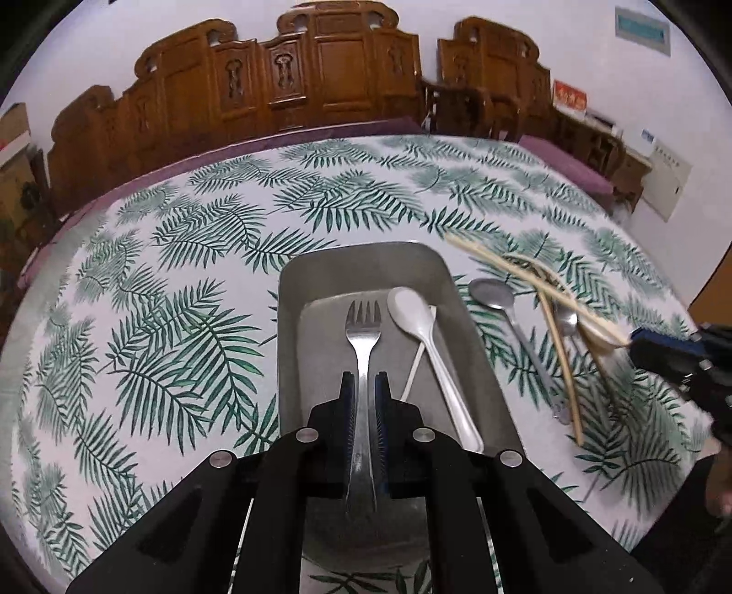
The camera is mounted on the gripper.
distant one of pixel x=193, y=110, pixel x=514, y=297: pixel x=193, y=110
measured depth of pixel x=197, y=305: 249 mm
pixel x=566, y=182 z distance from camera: 468 mm
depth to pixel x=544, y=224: 343 mm
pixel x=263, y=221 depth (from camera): 337 mm
